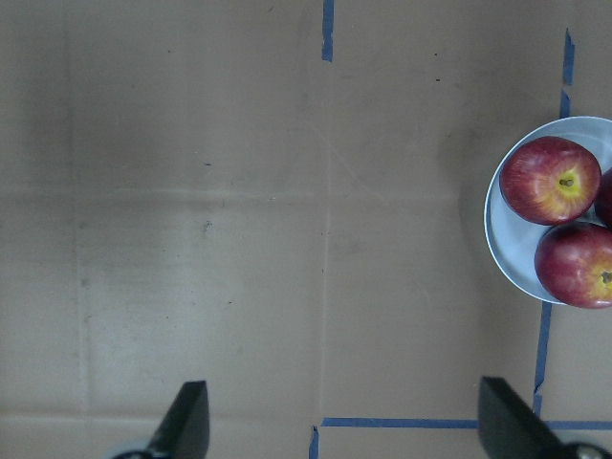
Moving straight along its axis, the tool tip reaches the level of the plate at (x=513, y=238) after 11 in.
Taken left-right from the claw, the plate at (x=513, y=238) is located 7 in right.
